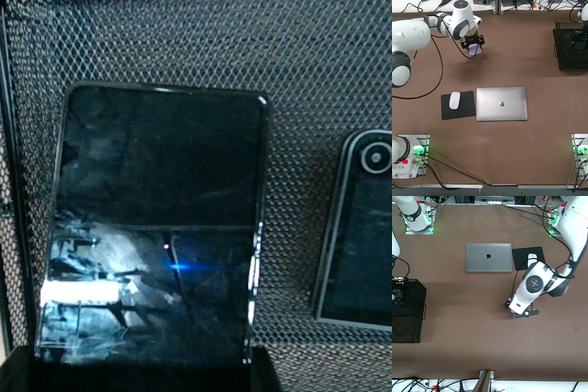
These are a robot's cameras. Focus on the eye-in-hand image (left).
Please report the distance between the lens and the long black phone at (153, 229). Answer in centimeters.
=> 14
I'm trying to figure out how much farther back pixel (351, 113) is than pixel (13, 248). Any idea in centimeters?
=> 12
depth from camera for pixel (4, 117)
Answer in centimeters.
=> 17
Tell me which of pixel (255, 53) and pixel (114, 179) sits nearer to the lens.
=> pixel (114, 179)
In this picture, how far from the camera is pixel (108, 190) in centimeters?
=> 14
